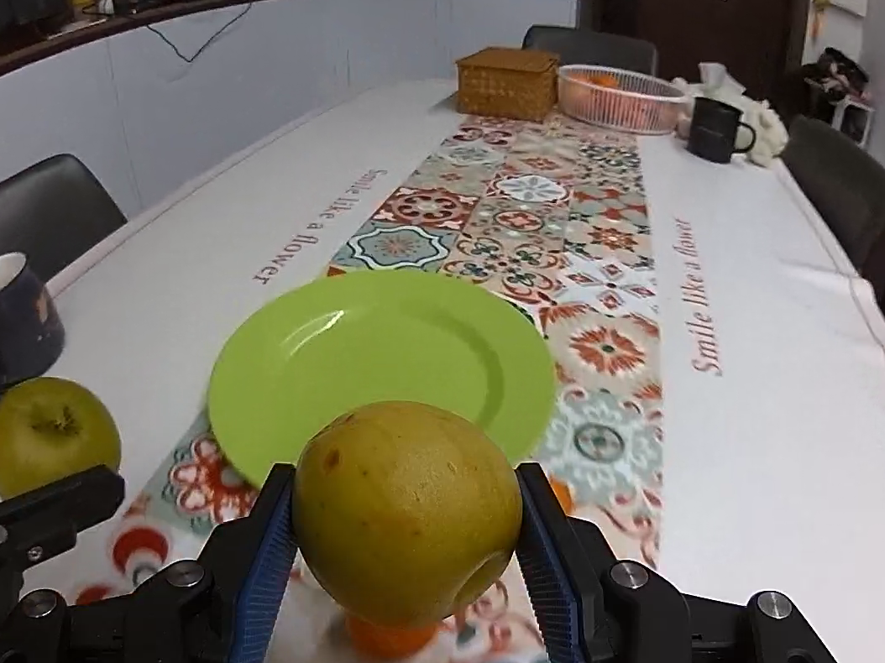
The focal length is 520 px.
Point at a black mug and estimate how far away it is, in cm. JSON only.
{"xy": [8, 313], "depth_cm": 30.9}
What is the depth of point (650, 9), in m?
1.72
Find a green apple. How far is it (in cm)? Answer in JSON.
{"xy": [45, 430], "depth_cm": 12.2}
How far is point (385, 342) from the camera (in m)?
0.36
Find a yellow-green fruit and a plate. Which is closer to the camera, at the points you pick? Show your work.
Yellow-green fruit: at (405, 506), depth: about 8.4 cm
Plate: at (330, 347), depth: about 36.3 cm
Comparison: 8.4 < 36.3
Closer: yellow-green fruit
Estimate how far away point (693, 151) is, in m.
0.73
